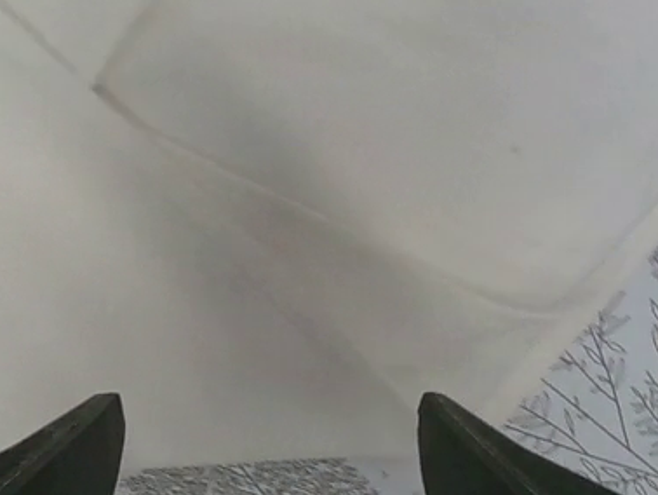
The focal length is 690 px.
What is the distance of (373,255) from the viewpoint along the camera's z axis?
241mm

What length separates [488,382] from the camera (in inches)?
9.62

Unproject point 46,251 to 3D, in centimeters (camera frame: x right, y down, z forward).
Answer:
(-10.0, 0.1, 23.4)

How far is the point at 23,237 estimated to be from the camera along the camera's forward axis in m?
0.233

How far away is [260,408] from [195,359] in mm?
29

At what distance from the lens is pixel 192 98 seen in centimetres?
23.5

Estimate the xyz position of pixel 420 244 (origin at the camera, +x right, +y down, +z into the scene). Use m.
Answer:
(0.031, 0.000, 0.241)

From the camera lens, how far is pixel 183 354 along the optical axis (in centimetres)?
23.8

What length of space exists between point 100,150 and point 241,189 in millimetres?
50

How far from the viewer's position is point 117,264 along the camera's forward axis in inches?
9.29

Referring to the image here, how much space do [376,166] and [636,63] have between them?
92mm

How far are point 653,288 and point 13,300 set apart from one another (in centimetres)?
22.7

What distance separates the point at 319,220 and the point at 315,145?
2.5 cm

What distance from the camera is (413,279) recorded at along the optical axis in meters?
0.242

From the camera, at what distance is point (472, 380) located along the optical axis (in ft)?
0.800

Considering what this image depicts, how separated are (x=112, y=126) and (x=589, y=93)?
16.1cm

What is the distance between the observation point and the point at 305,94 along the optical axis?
237mm

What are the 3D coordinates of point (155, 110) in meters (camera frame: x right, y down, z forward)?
(-0.059, -0.046, 0.235)
